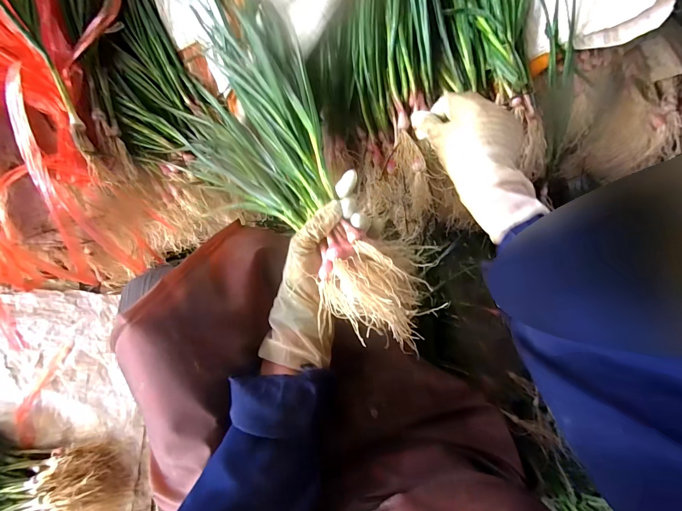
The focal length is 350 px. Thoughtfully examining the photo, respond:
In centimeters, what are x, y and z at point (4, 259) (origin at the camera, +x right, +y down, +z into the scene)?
(-52.8, 0.6, 54.3)

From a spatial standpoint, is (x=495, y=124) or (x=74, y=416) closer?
(x=495, y=124)

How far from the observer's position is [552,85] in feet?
1.568

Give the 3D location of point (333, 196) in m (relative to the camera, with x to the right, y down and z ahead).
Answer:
(-0.009, -0.061, 0.368)

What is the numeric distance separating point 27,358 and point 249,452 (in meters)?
0.667

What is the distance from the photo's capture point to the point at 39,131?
512mm

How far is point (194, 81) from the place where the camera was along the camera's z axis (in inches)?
21.81

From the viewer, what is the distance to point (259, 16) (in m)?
0.508

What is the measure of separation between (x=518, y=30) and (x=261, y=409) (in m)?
0.536

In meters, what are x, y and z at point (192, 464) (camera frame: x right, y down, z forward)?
(-0.131, 0.184, 0.308)

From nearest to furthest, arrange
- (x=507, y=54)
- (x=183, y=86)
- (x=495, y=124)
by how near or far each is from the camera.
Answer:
(x=495, y=124) < (x=507, y=54) < (x=183, y=86)

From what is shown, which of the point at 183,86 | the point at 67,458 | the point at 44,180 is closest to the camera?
the point at 44,180

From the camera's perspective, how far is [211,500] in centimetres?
26.9

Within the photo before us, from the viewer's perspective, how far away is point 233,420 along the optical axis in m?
0.303

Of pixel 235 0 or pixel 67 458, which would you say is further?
pixel 67 458

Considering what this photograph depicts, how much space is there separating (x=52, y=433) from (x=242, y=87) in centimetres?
77.6

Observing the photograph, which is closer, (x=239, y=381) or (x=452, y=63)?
(x=239, y=381)

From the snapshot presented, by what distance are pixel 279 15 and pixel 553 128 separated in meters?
0.413

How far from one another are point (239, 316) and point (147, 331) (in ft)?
0.280

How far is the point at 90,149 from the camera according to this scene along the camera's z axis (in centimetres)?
51.4

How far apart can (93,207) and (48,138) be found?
0.116 metres

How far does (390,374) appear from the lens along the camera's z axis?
0.427m

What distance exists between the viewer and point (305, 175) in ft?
1.254
